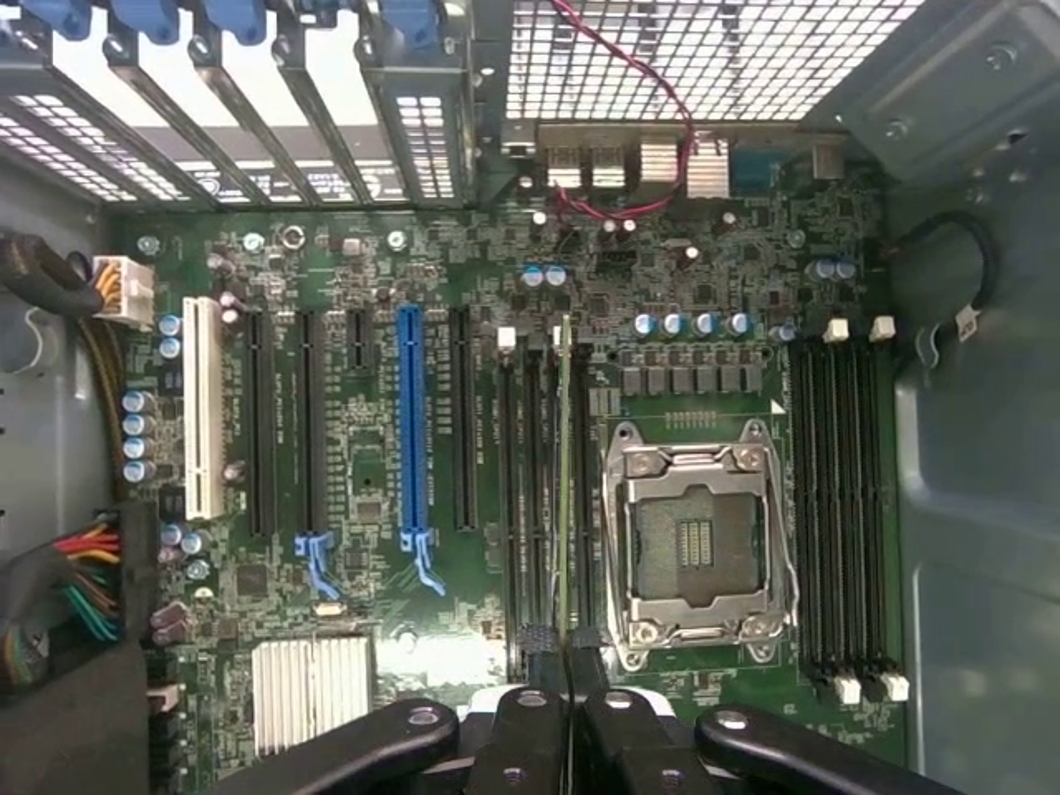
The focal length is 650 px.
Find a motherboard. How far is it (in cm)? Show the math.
Location: (366, 381)
Edge pixels: (160, 508), (894, 465)
Apparent size = sqrt((894 - 160)^2 + (508 - 465)^2) = 735 px
True size: about 31.0 cm
Distance = focal length * true size / apparent size = 650 * 31.0 / 735 = 27.4 cm
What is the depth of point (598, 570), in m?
0.274
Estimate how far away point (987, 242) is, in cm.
22.9
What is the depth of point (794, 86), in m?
0.222
